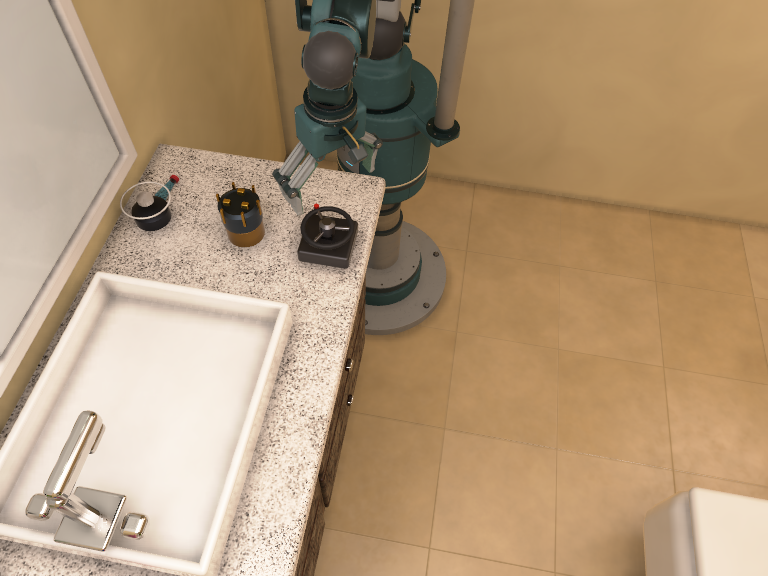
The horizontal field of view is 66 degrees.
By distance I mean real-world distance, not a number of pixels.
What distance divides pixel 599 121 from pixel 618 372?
3.239 feet

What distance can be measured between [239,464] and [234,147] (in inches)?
54.04

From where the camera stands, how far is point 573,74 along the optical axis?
7.206 ft

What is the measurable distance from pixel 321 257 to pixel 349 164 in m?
0.529

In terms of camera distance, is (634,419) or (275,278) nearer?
(275,278)

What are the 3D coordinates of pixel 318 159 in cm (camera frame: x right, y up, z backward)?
(-11.4, 22.4, -103.3)

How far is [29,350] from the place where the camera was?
116.9cm

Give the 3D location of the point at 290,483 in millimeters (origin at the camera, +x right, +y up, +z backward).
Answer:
(-173, -361, -1093)

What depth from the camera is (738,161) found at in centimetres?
239.1

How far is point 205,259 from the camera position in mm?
1359

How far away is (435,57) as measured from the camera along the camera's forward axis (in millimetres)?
2238

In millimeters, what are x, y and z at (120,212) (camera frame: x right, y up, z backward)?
(-632, 181, -1420)

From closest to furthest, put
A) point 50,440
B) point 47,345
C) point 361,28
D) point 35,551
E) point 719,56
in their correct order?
point 361,28 → point 35,551 → point 50,440 → point 47,345 → point 719,56

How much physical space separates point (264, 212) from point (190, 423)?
543 mm

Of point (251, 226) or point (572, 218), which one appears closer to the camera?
point (251, 226)

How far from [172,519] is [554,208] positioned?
7.028ft

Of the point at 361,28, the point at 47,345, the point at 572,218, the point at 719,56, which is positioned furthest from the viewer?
the point at 572,218

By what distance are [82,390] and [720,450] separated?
2.046 m

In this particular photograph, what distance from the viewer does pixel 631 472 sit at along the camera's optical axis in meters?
2.041

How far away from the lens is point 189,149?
60.92 inches

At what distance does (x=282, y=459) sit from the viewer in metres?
1.116

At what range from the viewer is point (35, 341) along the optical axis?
1.182 metres

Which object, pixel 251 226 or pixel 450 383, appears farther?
pixel 450 383
